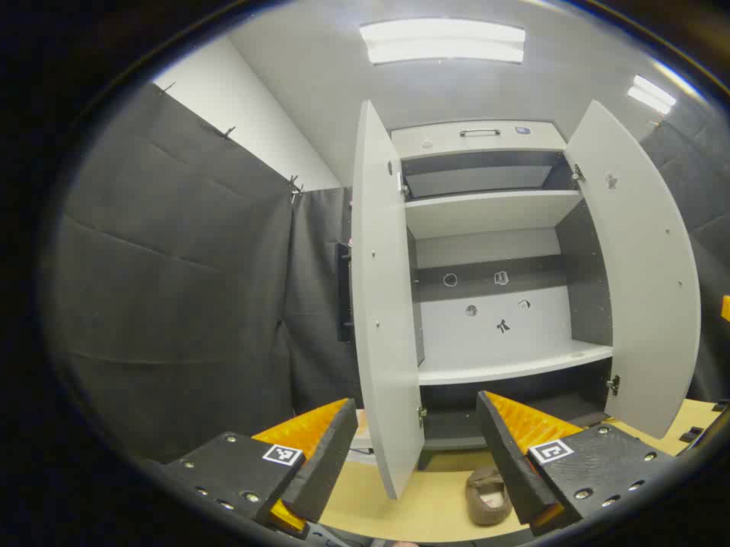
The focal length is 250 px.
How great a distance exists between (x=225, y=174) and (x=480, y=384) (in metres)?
1.41

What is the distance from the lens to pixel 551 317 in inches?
22.46

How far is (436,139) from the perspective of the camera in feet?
1.91

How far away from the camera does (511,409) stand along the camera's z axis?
108 mm

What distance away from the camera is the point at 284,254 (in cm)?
130.2

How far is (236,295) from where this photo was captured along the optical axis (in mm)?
934

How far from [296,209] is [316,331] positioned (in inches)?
31.56

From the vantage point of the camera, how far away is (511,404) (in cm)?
11.4

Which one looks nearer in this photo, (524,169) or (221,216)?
(524,169)

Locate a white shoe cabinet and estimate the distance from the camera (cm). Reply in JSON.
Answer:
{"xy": [488, 213], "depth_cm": 57.6}

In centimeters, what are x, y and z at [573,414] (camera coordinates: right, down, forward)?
(50.9, 42.2, 34.2)

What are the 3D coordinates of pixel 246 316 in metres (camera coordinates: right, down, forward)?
(-0.522, 0.204, 0.960)

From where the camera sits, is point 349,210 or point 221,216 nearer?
point 221,216

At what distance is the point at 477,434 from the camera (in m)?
0.40

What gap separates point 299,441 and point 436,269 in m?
0.72

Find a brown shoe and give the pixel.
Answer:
(486, 497)

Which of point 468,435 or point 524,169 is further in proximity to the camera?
point 524,169

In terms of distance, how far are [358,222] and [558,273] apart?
67.3 cm

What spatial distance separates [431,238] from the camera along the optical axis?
784 mm
